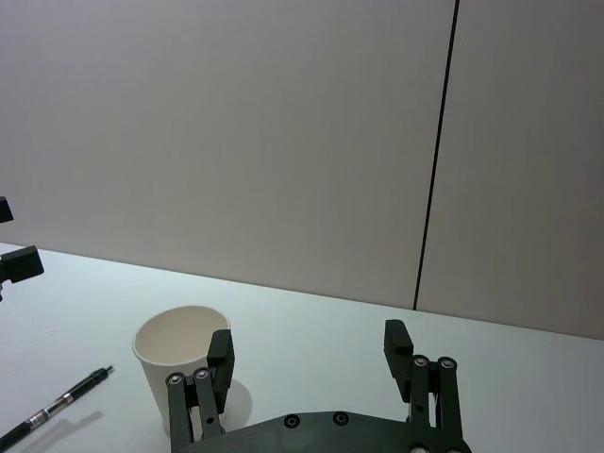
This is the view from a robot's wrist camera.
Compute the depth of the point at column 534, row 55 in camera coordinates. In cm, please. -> It's 39.8 centimetres away.
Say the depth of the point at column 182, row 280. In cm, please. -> It's 63.9 centimetres away.
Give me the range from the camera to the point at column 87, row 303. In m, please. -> I'd estimate 0.582 metres.
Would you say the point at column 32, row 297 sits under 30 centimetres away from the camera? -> no
